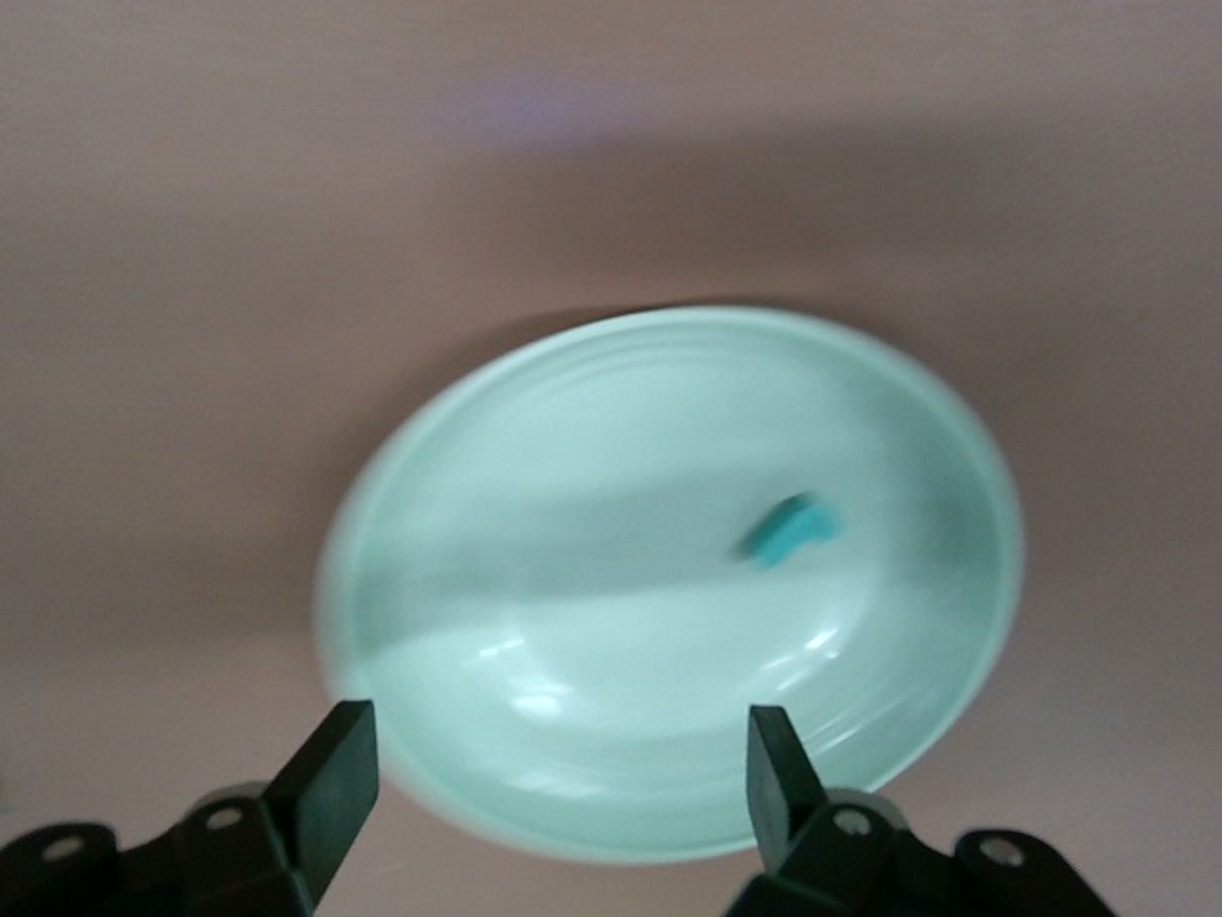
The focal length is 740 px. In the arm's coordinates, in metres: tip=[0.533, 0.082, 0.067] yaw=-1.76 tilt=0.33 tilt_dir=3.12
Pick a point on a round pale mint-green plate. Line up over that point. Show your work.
Round pale mint-green plate: pixel (545, 602)
Where the gripper would land: (564, 558)
Offset right in the image ≈ -0.007 m
Offset up in the image ≈ -0.017 m
Image right, in the arm's axes = (cos(yaw), sin(yaw)) = (cos(-1.76), sin(-1.76)) = (-0.188, -0.982)
Image up, in the arm's axes = (-sin(yaw), cos(yaw)) = (0.982, -0.188)
Move = offset right * image right + offset up * image up = -0.007 * (-0.188, -0.982) + (-0.017) * (0.982, -0.188) = (-0.015, 0.010) m
Goal = tip + move = (0.533, 0.082) + (-0.015, 0.010) = (0.518, 0.092) m
Length of the move = sqrt((-0.015)^2 + 0.010^2) = 0.018 m
Lined up before moving (within 0.02 m)? 0.018 < 0.02, so yes
